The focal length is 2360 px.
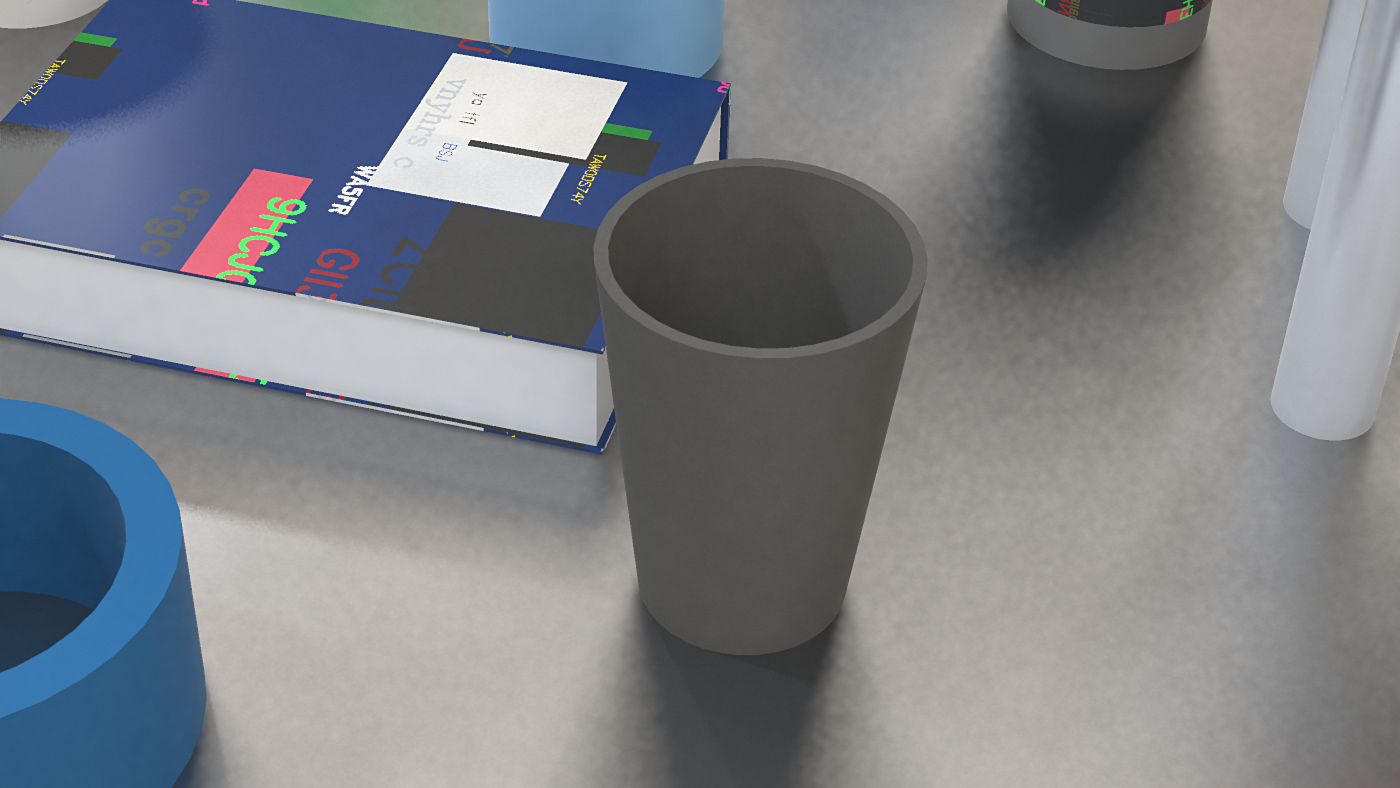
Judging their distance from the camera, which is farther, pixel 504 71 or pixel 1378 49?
pixel 504 71

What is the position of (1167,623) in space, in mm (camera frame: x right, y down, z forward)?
(107, 52, 539)

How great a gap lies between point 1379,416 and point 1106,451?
0.240 ft

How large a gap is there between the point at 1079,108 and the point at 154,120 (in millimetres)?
269

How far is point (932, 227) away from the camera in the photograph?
654mm

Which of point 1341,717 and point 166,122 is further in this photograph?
point 166,122

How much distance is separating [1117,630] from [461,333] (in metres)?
0.169

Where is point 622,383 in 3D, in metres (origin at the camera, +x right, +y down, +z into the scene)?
(-0.016, -0.002, 0.488)

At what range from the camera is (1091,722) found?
51.5 cm

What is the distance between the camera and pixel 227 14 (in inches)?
26.29

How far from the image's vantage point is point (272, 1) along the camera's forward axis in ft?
2.416

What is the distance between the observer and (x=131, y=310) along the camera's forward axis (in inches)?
23.27

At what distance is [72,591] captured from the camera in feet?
1.747

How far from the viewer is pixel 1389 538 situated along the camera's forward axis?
563 millimetres

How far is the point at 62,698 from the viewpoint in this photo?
1.479ft

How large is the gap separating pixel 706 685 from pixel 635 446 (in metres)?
0.060

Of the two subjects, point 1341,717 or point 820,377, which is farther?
point 1341,717
